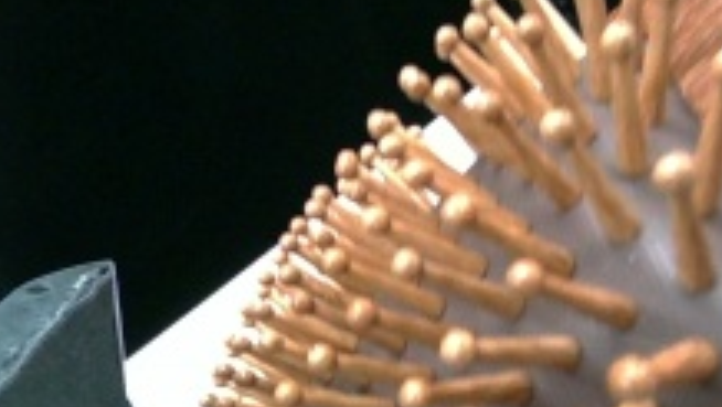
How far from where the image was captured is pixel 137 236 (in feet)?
4.102

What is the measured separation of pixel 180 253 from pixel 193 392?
93.8 cm

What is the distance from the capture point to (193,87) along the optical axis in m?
1.271

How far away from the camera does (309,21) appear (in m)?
1.381

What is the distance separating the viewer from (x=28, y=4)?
1.094 metres

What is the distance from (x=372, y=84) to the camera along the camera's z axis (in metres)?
1.481

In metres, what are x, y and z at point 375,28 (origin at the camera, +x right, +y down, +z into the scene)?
(0.029, -0.347, 1.458)

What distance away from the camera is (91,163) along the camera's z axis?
1.185m

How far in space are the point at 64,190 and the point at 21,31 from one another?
251 millimetres

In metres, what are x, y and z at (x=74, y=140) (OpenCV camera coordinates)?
(-0.464, -0.101, 1.164)

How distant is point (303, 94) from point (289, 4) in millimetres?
165

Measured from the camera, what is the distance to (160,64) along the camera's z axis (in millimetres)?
1231

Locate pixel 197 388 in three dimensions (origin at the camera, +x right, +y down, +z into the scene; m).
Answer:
(-0.093, 0.105, 0.399)

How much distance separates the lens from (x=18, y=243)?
3.729ft

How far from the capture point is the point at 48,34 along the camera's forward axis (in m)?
1.117
